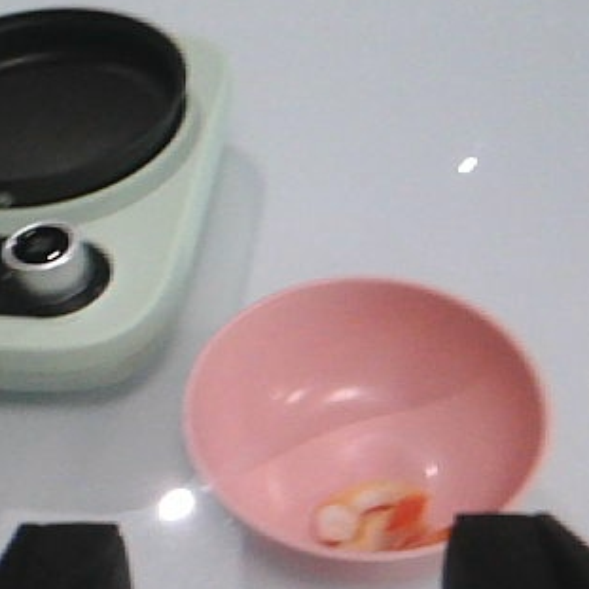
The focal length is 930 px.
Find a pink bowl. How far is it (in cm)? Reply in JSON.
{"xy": [347, 383], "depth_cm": 38.7}
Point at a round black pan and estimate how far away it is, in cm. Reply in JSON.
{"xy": [38, 107], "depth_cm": 49.7}
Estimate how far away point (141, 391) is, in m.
0.427
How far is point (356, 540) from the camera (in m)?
0.344
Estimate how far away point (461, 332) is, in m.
0.366
